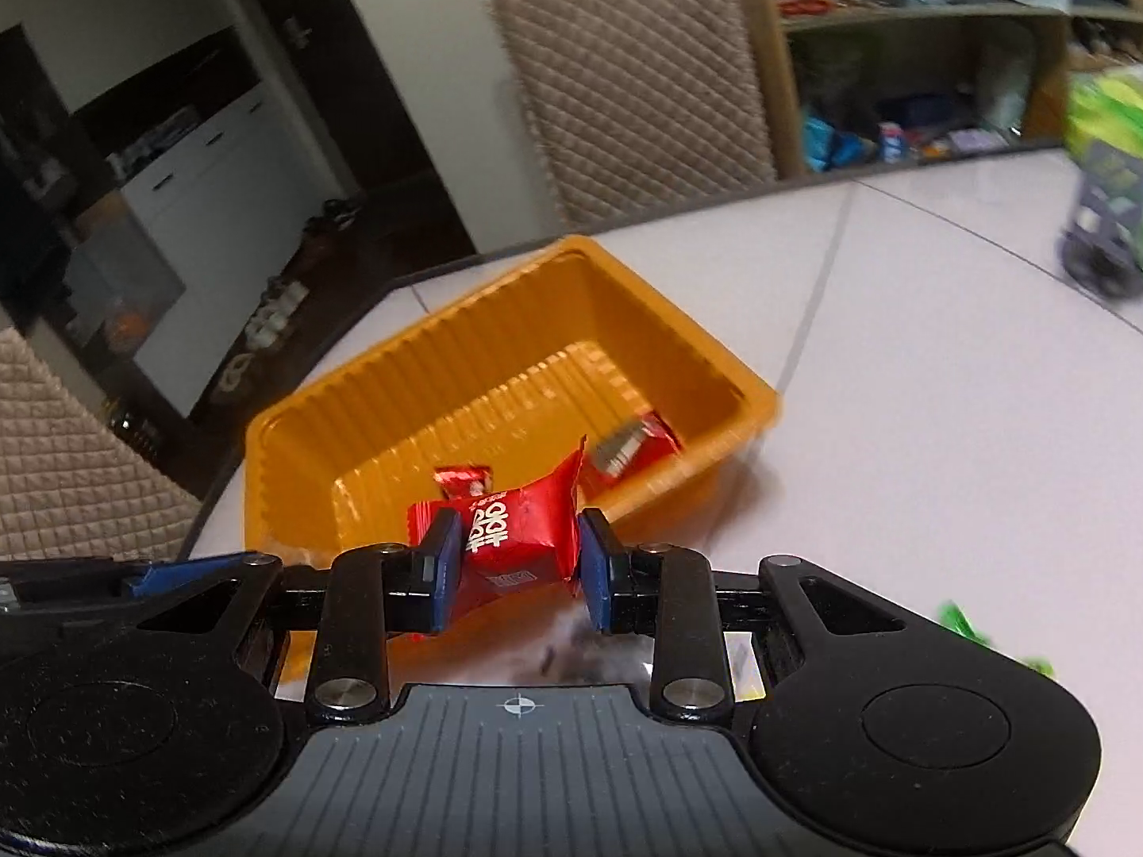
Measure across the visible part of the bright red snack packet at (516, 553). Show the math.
Real size ~ 2.5 cm
Edge pixels: (496, 494), (528, 587)
Size in the image = sqrt((528 - 496)**2 + (587 - 494)**2) = 98 px
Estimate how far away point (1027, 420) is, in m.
0.241
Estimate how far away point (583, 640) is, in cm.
24.7
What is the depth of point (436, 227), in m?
2.462
